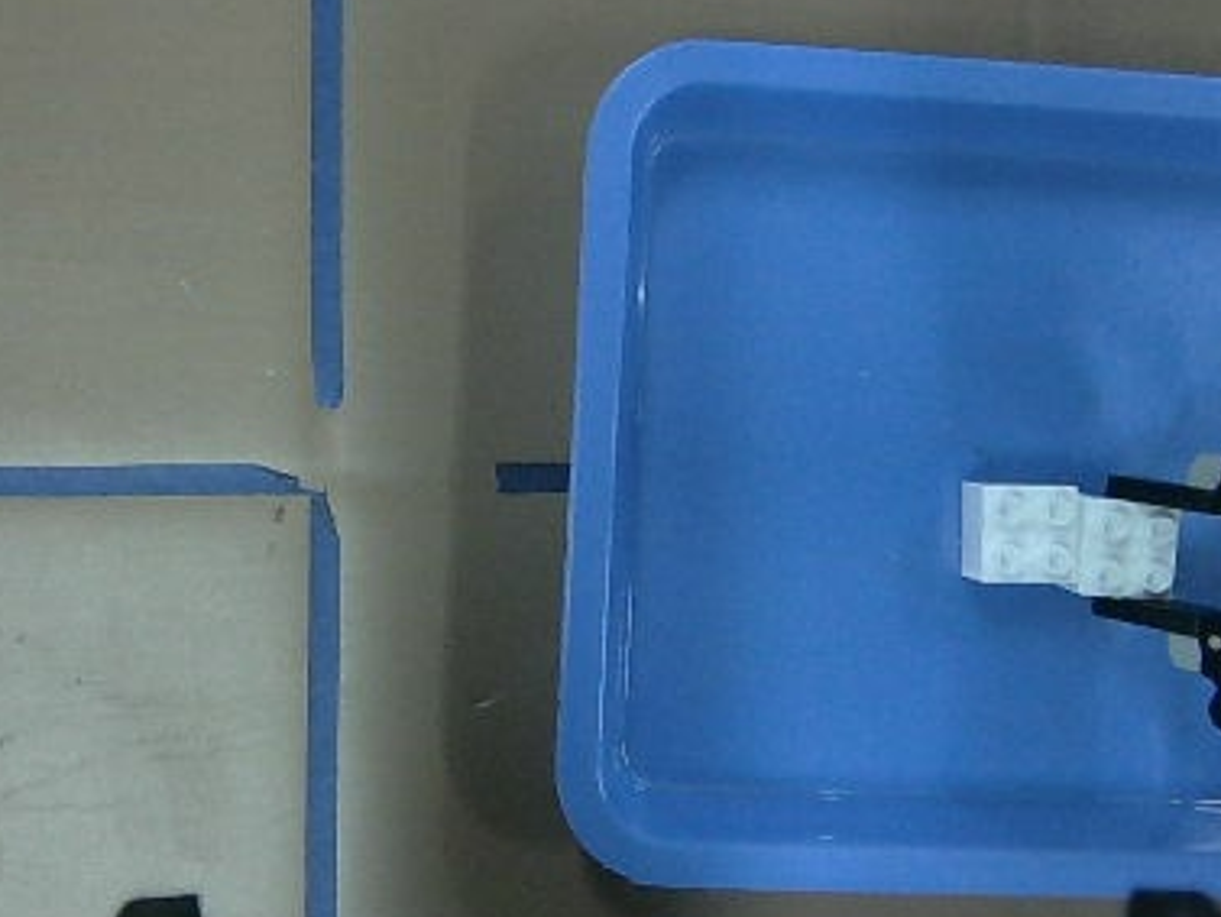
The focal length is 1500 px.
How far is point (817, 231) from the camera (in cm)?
50.6
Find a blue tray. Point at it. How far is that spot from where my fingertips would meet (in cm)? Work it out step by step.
Where the fingertips would meet: at (672, 908), depth ~ 16.0 cm
Blue tray: at (882, 280), depth ~ 50.8 cm
Forward = object depth - fingertip depth = 50.8 - 16.0 = 34.8 cm
Right of the fingertips ~ 9.8 cm
Down from the fingertips ~ -8.8 cm
Distance = sqrt(forward**2 + right**2 + down**2) = sqrt(34.8**2 + 9.8**2 + (-8.8)**2) = 37.2 cm
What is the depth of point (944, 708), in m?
0.507
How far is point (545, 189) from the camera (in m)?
0.499
